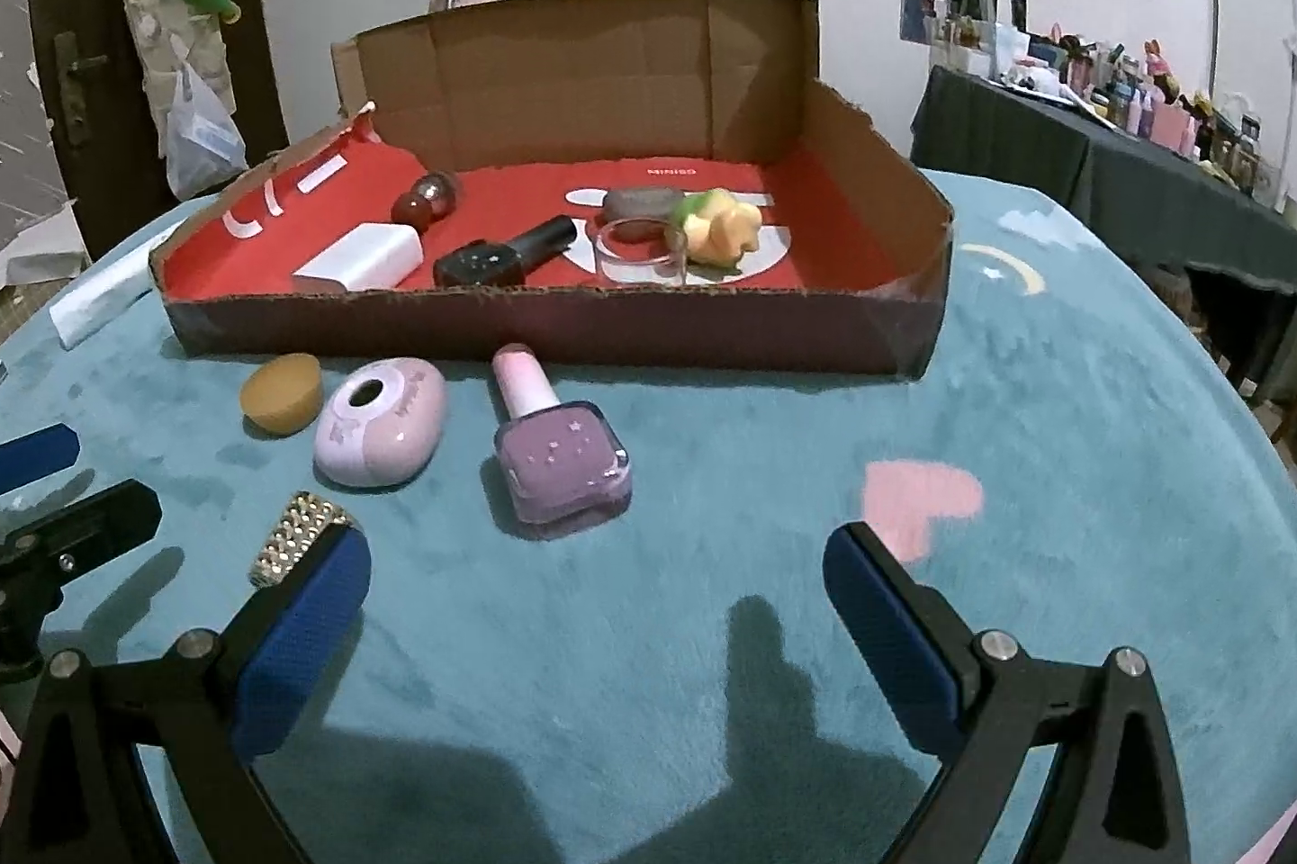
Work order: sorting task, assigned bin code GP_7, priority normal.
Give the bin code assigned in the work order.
The assigned bin code is GP_7.
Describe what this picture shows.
Gripper jaws reach over a blue-green cloth-covered table holding several small objects, with a red-lined box containing more items behind them.
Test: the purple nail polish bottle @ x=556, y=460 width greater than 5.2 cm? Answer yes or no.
no
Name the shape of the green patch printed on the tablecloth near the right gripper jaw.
The patch near the right gripper jaw is pink, not green, and it is heart-shaped.
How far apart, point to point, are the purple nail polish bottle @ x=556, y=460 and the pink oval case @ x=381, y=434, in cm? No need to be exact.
Around 6 cm.
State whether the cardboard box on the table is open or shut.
The cardboard box is open, with its lid raised at the back.
